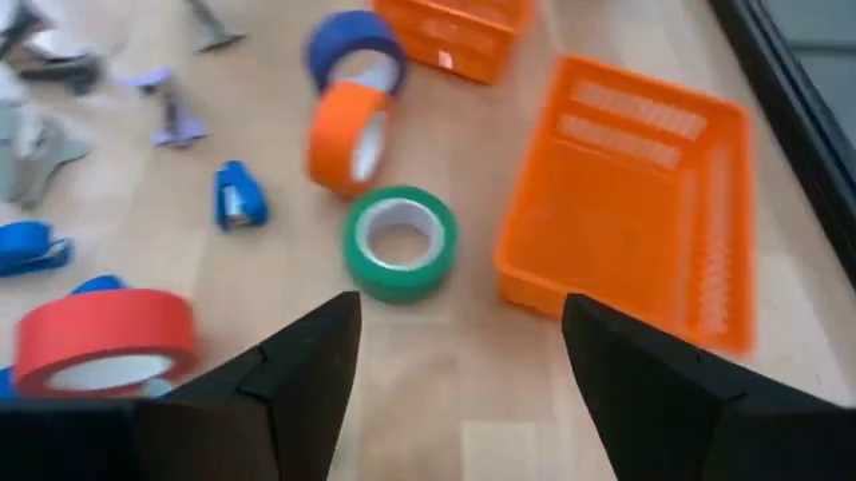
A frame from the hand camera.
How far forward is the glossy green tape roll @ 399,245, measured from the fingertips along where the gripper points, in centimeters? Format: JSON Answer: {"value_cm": 13.9}
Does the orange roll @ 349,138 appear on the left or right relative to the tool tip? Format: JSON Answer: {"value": "left"}
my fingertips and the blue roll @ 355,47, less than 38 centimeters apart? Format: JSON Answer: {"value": true}
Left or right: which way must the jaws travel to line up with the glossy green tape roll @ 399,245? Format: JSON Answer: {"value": "left"}
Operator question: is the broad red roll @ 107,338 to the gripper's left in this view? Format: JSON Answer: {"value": true}
